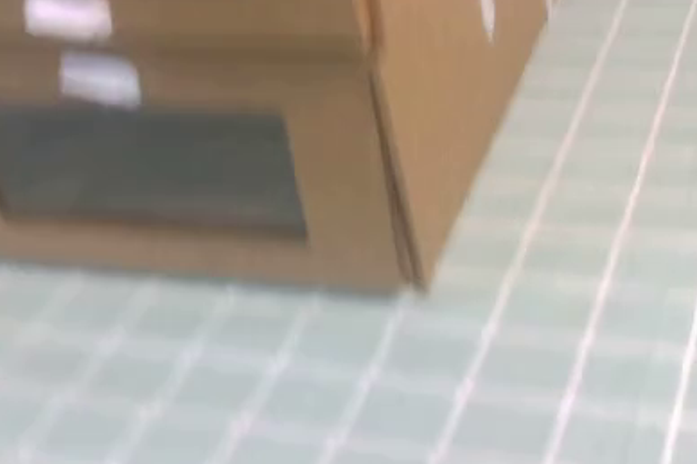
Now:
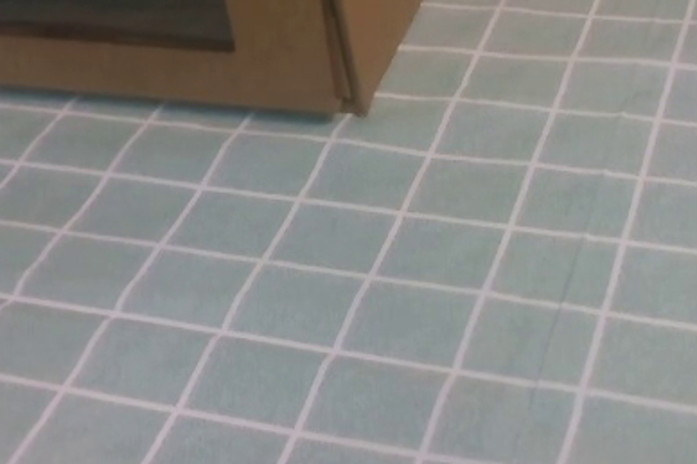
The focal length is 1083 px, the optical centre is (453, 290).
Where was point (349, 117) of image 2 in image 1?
[412, 294]
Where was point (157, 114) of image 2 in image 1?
[232, 291]
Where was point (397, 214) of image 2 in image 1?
[461, 391]
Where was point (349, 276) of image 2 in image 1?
[418, 454]
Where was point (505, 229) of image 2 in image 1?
[563, 405]
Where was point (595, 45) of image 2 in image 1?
[639, 220]
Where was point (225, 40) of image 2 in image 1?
[299, 230]
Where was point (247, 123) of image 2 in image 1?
[318, 301]
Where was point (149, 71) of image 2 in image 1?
[228, 257]
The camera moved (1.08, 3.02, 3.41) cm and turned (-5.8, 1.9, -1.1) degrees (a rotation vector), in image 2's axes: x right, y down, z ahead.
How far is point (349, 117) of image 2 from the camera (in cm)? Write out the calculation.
Match in image 1: (412, 294)
Lens distortion: small
Corrected for the turn = (412, 294) rotated by (5.8, -1.9, 1.1) degrees = (377, 183)
Disparity in y = 183 - 117 = 66 px
Pixels from centre = 183 - 290 = -107 px
Depth = (focal length * move down - pixels from centre * move ahead) / disparity = (1083 * 3.02 - (-107) * 3.41) / 66 = (3270.66 - (-364.87)) / 66 = 3635.53 / 66 = 55.1 cm
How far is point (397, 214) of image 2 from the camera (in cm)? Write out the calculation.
Match in image 1: (461, 391)
Lens distortion: small
Corrected for the turn = (461, 391) rotated by (5.8, -1.9, 1.1) degrees = (424, 281)
Disparity in y = 281 - 214 = 67 px
Pixels from centre = 281 - 290 = -9 px
Depth = (focal length * move down - pixels from centre * move ahead) / disparity = (1083 * 3.02 - (-9) * 3.41) / 67 = (3270.66 - (-30.69)) / 67 = 3301.35 / 67 = 49.3 cm
